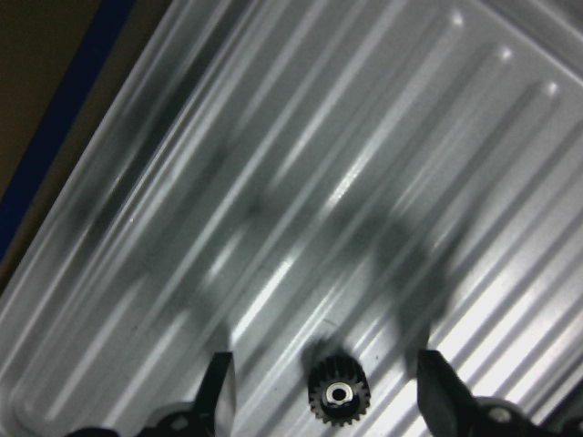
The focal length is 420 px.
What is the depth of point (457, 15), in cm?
13.2
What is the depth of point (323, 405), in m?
0.14
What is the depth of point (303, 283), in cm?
14.9
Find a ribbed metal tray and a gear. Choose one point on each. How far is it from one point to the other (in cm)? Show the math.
Ribbed metal tray: at (311, 177), depth ≈ 14.2 cm
Gear: at (339, 393), depth ≈ 14.6 cm
Offset across the image ≈ 7.5 cm
Depth offset = 14.6 − 14.2 = 0.4 cm
Total distance = √(offset across the image² + depth offset²) = √(7.5² + 0.4²) = 7.5 cm
